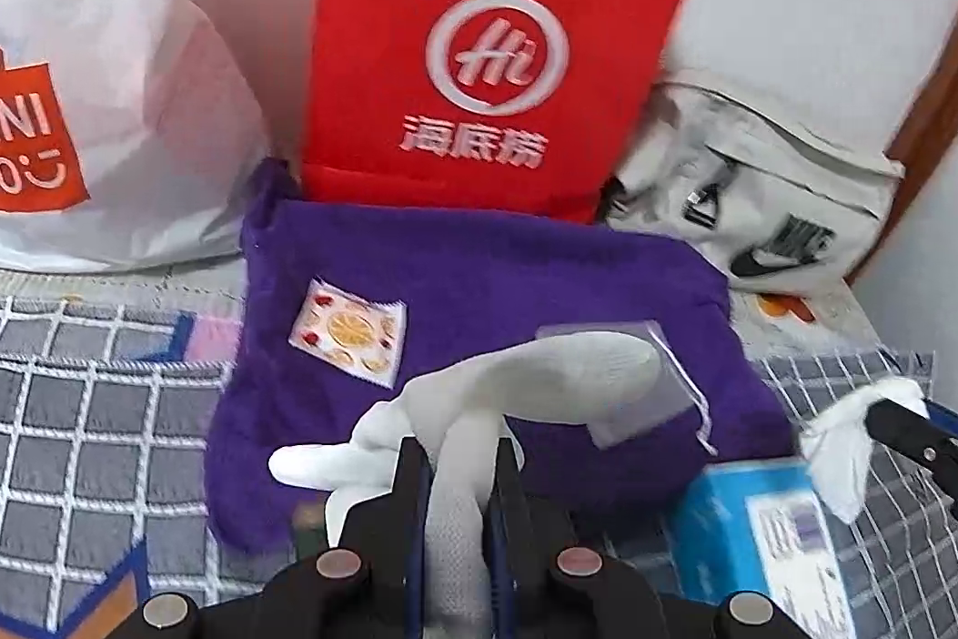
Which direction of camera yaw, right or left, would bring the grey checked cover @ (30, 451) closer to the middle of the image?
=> left
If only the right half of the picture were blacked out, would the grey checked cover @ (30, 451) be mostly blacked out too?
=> no
